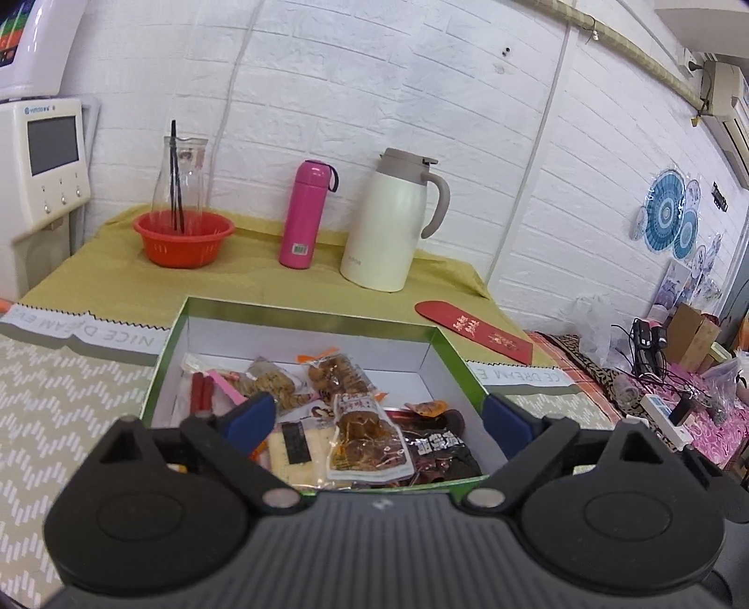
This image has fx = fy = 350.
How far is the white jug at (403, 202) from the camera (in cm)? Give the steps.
Actual size ~ 26.0 cm
Edge pixels: (361, 286), (427, 157)
Apparent size = sqrt((427 - 361)**2 + (286 - 157)**2) = 145 px
Distance from the camera = focal length * actual size / apparent size = 350 * 26.0 / 145 = 62.8 cm
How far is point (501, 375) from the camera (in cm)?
47.5
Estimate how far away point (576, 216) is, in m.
0.817
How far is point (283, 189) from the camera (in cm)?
62.4
